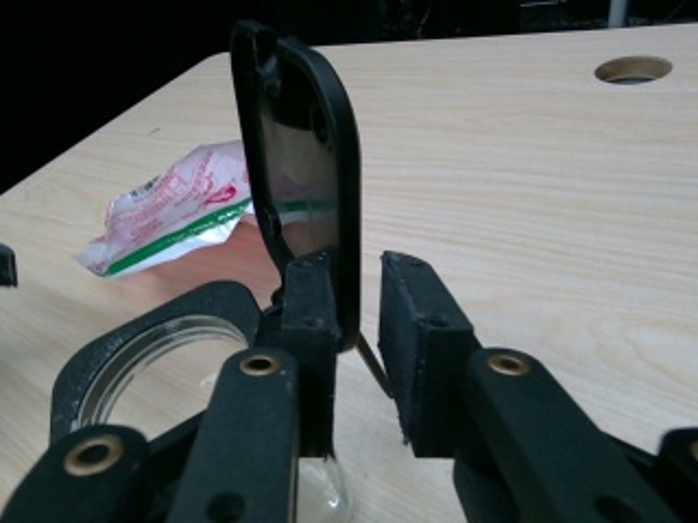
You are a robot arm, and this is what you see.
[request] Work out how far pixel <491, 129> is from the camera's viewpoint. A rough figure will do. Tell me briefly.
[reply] Judging by eye, pixel <491, 129> is 36 cm from the camera.
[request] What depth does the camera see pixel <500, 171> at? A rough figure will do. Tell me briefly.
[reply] Pixel <500, 171> lies at roughly 32 cm from the camera.
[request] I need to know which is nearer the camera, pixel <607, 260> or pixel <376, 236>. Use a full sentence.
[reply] Comparing pixel <607, 260> and pixel <376, 236>, the smaller distance from the camera belongs to pixel <607, 260>.
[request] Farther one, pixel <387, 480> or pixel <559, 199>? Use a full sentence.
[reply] Depth comparison of pixel <387, 480> and pixel <559, 199>: the farther is pixel <559, 199>.
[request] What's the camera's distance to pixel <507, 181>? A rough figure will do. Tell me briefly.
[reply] Measured from the camera, pixel <507, 181> is 31 cm away.
